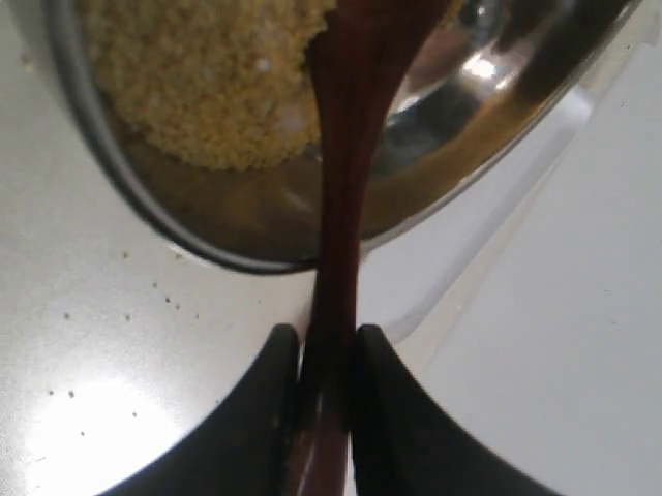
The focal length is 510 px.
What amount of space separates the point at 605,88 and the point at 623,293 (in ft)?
0.62

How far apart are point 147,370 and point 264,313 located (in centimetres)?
6.5

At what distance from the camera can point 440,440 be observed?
0.239 ft

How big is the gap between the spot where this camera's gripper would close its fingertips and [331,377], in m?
0.02

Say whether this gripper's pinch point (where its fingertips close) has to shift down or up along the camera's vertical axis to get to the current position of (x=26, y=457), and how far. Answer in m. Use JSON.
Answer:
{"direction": "down", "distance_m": 0.063}

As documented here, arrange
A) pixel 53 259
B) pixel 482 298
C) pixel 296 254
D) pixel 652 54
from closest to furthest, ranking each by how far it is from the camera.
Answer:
pixel 296 254
pixel 53 259
pixel 652 54
pixel 482 298

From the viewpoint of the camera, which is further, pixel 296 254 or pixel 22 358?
pixel 22 358

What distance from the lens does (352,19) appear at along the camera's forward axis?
3.78 inches

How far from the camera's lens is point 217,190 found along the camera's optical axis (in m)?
0.10

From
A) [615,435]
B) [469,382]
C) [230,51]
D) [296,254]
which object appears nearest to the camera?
[230,51]

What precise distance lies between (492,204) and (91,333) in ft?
1.03

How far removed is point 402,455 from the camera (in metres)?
0.07

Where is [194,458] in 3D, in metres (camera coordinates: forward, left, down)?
(0.066, 0.017, 0.030)

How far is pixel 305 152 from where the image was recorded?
0.408 feet

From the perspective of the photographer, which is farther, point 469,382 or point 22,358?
point 469,382

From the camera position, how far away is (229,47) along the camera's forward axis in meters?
0.08

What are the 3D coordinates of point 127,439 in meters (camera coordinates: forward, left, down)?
(0.261, 0.102, 0.108)

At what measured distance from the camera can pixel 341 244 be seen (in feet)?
0.33

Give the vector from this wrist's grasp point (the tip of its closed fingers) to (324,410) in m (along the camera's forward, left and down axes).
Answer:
(-0.018, 0.000, 0.005)

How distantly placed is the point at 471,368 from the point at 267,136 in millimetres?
644

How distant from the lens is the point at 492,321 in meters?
0.61

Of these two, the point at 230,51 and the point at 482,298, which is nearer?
the point at 230,51

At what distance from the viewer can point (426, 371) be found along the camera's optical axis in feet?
2.49

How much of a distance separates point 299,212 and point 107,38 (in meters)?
0.06

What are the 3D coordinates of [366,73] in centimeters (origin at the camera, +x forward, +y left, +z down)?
(9.8, -0.7, -2.9)

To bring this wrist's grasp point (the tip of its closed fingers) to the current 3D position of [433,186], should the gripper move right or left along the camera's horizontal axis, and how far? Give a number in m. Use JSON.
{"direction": "right", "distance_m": 0.029}

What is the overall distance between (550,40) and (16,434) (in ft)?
0.75
